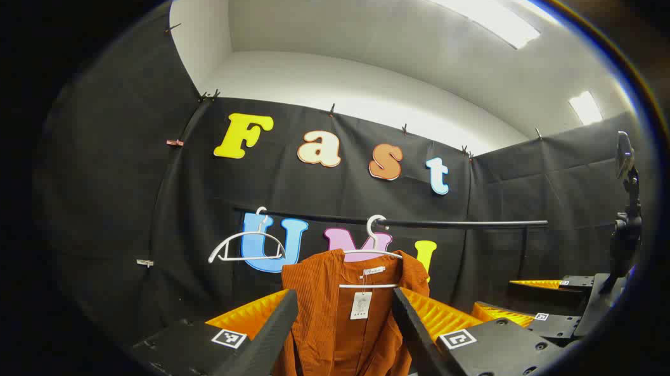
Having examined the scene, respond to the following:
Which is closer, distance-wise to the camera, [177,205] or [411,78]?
[177,205]

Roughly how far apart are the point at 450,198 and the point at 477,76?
1.97m

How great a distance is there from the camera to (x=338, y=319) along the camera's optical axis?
0.40 meters

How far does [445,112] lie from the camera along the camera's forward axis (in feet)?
6.32

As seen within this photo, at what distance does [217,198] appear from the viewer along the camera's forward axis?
35.96 inches

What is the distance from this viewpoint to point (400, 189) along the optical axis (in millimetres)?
1075

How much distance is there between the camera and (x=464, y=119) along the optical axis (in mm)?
1946

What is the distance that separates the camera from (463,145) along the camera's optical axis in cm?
139.6

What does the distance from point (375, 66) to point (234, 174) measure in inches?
94.39

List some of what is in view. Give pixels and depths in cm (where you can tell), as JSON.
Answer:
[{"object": "black rail", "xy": [447, 224], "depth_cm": 36.3}, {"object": "white hanger", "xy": [384, 252]}]

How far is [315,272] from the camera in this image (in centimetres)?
37.4

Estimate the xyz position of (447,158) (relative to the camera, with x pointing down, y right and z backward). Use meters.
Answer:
(-0.235, 0.751, -1.205)

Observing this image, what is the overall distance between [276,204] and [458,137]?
6.409 feet

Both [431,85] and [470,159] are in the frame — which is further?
[431,85]

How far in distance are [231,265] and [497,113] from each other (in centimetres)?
352.7

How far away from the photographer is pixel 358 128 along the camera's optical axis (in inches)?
46.99

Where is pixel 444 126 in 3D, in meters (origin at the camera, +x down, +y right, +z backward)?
(-0.764, 1.143, -1.841)

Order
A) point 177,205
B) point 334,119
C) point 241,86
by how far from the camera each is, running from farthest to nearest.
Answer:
point 241,86
point 334,119
point 177,205
